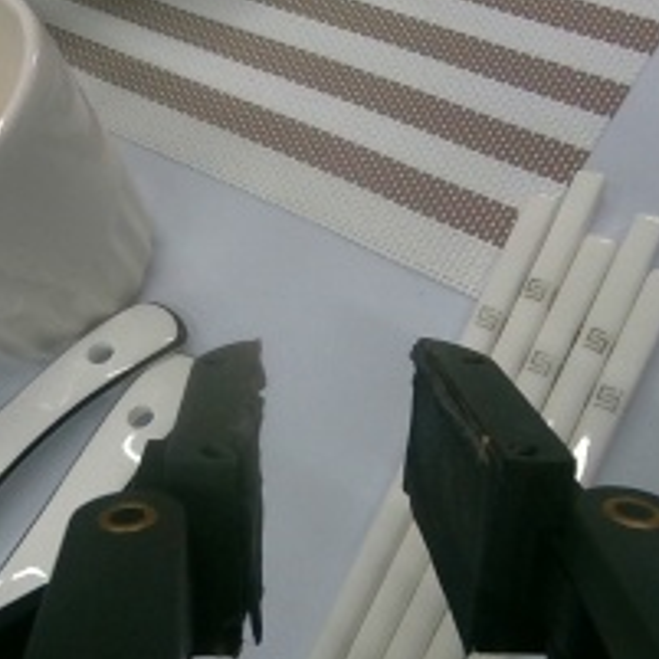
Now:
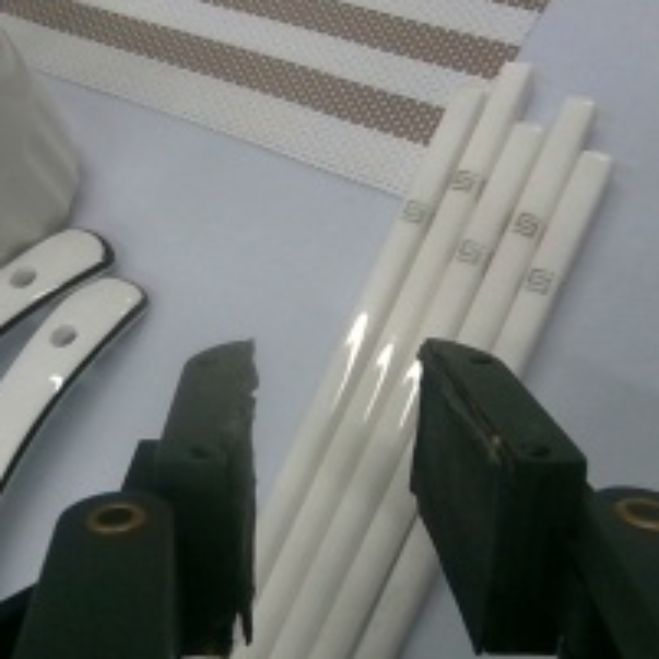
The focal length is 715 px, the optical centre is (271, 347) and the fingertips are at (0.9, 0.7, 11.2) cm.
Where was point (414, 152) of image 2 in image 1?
[484, 250]
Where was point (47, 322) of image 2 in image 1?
[123, 400]
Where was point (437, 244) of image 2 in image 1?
[509, 352]
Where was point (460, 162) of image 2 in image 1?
[533, 269]
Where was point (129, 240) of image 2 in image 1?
[201, 317]
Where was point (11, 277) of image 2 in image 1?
[88, 351]
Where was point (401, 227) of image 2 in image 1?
[474, 332]
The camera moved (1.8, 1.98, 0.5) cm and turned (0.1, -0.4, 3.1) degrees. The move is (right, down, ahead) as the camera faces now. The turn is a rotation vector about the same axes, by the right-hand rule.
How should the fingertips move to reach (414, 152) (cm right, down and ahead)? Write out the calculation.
Same point in image 1: (484, 250)
Lens distortion: small
Without the rotation = (484, 250) rotated by (-0.1, 0.4, -3.1) degrees = (484, 240)
Shift in y = 240 − 152 = 88 px
Pixels from centre = 240 − 347 = -107 px
Depth = (focal length × move down − pixels from centre × move ahead) ÷ shift = (715 × 1.98 − (-107) × 0.5) ÷ 88 = (1415.7 − (-53.5)) ÷ 88 = 1469.2 ÷ 88 = 16.7 cm
Right of the camera = (x − centre x) × depth ÷ focal length = (414 − 271) × 16.7 ÷ 715 = 3.3 cm
Down from the camera = (y − centre y) × depth ÷ focal length = (152 − 347) × 16.7 ÷ 715 = -4.6 cm
From the fingertips = (right, down, depth) − fingertips = (3.3, -4.6, 16.7) − (0.9, 0.7, 11.2) = (2.4, -5.3, 5.5) cm
Between the fingers? no
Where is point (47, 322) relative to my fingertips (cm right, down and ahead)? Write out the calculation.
Same point in image 1: (123, 400)
Lens distortion: small
Without the rotation = (123, 400) rotated by (-0.1, 0.4, -3.1) degrees = (131, 409)
Shift in y = 409 − 322 = 87 px
Pixels from centre = 409 − 347 = 62 px
Depth = (focal length × move down − pixels from centre × move ahead) ÷ shift = (715 × 1.98 − 62 × 0.5) ÷ 87 = (1415.7 − 31) ÷ 87 = 1384.7 ÷ 87 = 15.9 cm
Right of the camera = (x − centre x) × depth ÷ focal length = (47 − 271) × 15.9 ÷ 715 = -5.0 cm
Down from the camera = (y − centre y) × depth ÷ focal length = (322 − 347) × 15.9 ÷ 715 = -0.6 cm
From the fingertips = (right, down, depth) − fingertips = (-5.0, -0.6, 15.9) − (0.9, 0.7, 11.2) = (-5.9, -1.3, 4.7) cm
Between the fingers? no
